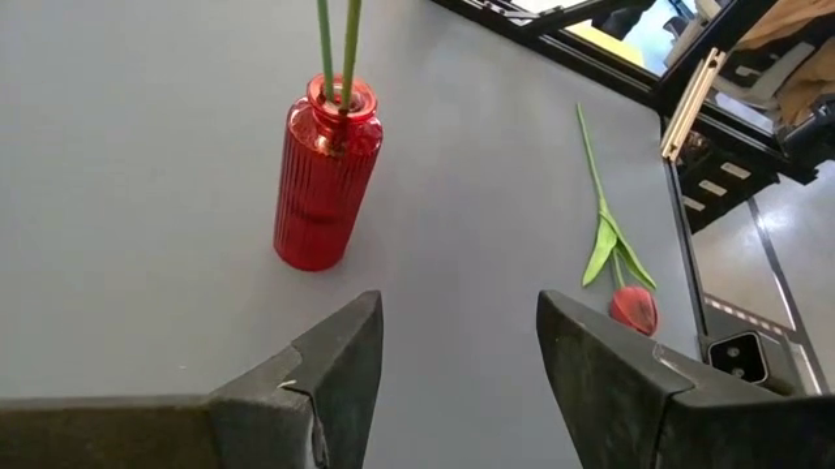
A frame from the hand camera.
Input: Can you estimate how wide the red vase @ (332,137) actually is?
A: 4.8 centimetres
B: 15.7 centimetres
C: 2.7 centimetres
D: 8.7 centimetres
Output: A: 4.8 centimetres
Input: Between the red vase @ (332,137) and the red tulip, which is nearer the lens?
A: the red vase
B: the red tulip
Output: A: the red vase
